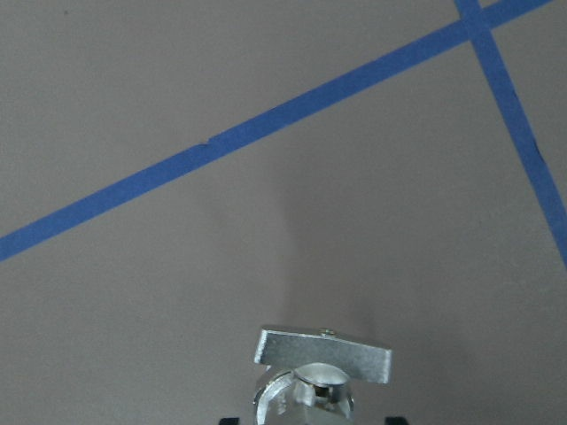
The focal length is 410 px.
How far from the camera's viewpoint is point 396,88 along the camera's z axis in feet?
0.635

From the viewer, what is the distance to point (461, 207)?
0.649ft

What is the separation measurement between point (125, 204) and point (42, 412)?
0.113m

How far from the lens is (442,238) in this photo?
199mm

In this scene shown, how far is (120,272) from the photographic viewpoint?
199 mm

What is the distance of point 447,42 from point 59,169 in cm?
19.2

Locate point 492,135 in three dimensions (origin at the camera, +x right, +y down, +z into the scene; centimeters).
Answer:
(9.9, -3.7, 19.5)

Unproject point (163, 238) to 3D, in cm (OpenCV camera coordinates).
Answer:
(-5.8, 1.2, 19.8)

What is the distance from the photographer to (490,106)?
0.637ft

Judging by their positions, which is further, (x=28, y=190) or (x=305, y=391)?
(x=28, y=190)

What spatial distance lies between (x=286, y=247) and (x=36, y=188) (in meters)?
0.122

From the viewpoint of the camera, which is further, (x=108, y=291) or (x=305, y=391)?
(x=108, y=291)

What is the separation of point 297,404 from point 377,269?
7.8 cm

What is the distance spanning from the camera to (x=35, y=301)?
0.656 feet

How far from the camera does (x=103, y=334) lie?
0.661 ft

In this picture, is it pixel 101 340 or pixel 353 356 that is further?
pixel 101 340

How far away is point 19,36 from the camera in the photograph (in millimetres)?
190

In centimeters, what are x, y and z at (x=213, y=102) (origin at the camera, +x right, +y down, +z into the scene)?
(-3.3, -5.3, 19.3)

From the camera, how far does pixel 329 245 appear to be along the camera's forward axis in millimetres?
199

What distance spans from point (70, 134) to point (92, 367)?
0.114 meters

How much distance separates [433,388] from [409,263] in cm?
6.4
